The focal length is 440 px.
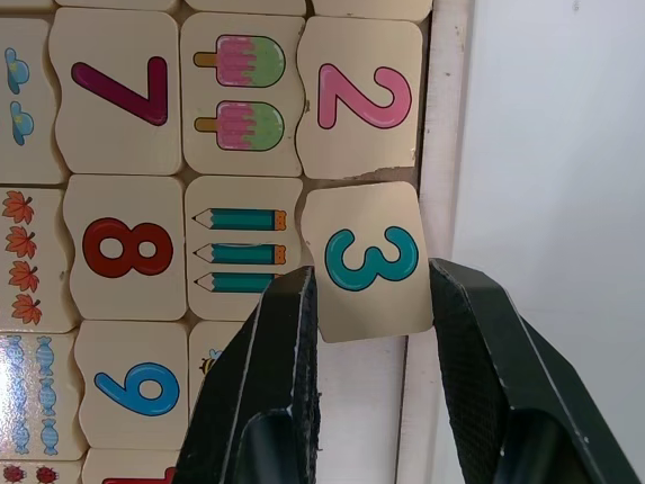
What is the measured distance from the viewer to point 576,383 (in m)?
0.06

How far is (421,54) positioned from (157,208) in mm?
70

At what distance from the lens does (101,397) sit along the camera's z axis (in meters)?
0.11

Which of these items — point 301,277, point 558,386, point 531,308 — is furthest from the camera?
point 531,308

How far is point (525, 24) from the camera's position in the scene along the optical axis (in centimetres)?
10.0

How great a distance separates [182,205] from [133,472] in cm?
7.4

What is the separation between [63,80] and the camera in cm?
9.7

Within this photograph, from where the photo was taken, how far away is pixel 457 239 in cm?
10.9

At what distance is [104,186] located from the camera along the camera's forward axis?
0.10 meters

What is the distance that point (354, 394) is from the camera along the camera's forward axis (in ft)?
0.38

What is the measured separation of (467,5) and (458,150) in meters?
0.03

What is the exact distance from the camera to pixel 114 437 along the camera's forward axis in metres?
0.11

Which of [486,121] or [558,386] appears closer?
[558,386]

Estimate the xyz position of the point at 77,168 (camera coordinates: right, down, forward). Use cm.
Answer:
(-5.6, -1.7, 10.1)

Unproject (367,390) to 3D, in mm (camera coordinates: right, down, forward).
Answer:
(12, 39, 115)

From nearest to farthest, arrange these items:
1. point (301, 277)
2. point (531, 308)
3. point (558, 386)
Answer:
1. point (558, 386)
2. point (301, 277)
3. point (531, 308)

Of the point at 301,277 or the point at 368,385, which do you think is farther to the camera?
the point at 368,385

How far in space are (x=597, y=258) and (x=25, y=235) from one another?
0.14 metres

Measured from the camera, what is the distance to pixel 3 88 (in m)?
0.10

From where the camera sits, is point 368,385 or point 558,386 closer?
point 558,386

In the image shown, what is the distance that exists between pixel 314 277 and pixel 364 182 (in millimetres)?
25

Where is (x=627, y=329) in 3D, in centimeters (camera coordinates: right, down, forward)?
(8.3, 2.4, 11.6)

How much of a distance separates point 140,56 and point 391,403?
0.341 feet
